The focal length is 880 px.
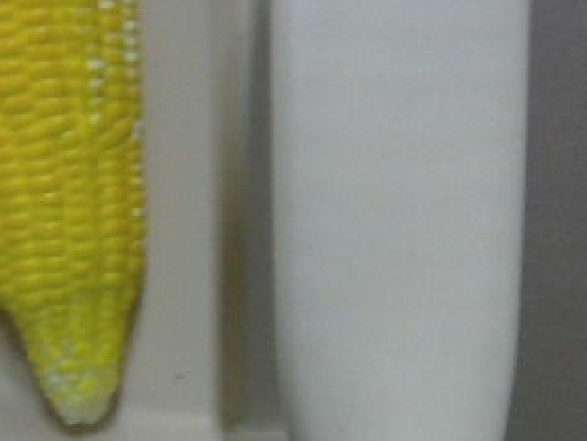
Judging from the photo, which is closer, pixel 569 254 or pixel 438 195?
pixel 438 195

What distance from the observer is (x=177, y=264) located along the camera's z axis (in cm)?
25.4

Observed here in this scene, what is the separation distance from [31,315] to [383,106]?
0.140 metres

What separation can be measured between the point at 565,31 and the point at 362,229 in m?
0.150

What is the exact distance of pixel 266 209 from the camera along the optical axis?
24.9 centimetres

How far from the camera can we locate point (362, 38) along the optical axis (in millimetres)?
114

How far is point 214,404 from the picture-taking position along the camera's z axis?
254mm

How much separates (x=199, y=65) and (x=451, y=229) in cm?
15.1

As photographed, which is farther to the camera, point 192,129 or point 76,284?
point 192,129

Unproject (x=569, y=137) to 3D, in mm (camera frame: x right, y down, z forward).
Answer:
(75, -23, 239)

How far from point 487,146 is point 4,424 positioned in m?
0.188

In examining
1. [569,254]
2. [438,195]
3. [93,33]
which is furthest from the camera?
[569,254]

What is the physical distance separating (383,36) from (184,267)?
15.1 centimetres

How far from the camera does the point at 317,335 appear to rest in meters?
0.116

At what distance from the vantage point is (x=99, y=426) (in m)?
0.254

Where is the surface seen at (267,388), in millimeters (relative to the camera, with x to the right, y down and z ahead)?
(-7, 49, 252)

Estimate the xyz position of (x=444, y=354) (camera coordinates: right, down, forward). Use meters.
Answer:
(0.020, 0.018, 0.114)

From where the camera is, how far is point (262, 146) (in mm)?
249

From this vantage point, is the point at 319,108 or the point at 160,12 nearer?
the point at 319,108

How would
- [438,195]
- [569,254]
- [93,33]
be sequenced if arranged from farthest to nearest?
[569,254]
[93,33]
[438,195]

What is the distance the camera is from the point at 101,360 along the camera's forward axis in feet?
0.763

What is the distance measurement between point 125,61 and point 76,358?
0.255 ft

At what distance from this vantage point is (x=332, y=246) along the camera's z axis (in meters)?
0.115
